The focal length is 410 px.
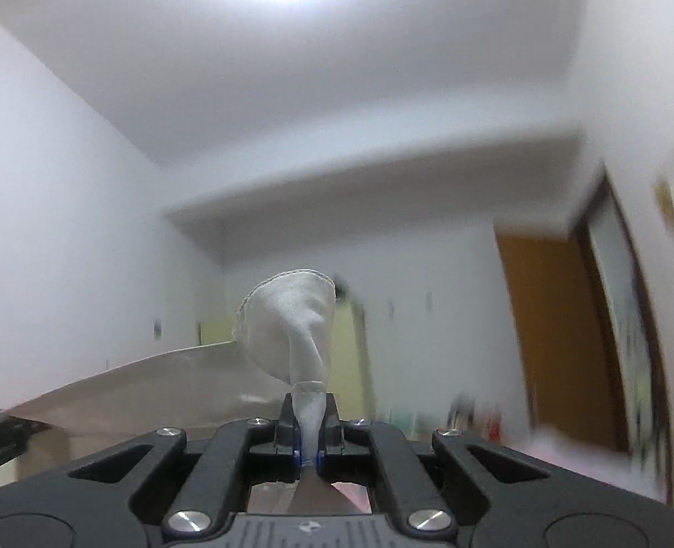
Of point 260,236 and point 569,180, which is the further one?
point 260,236

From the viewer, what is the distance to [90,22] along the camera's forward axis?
138.3 centimetres

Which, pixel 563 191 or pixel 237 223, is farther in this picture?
pixel 237 223

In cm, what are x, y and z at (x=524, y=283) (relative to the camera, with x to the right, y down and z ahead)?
(109.6, 3.8, 225.4)

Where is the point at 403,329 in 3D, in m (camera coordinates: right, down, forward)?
(0.446, 0.371, 2.753)

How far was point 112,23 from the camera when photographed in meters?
1.439

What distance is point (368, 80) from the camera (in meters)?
2.125

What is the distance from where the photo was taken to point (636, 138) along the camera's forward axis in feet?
4.825

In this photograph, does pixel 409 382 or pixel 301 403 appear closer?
pixel 301 403

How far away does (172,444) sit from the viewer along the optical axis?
0.256 ft

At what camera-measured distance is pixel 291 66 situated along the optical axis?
1.960 m

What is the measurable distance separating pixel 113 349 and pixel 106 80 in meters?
1.400

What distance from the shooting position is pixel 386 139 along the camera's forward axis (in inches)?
90.73

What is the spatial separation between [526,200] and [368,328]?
58.70 inches

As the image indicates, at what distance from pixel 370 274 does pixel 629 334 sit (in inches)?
71.09

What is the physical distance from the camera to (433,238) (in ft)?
9.510

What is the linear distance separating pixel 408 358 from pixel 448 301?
18.29 inches

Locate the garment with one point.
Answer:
(291,323)
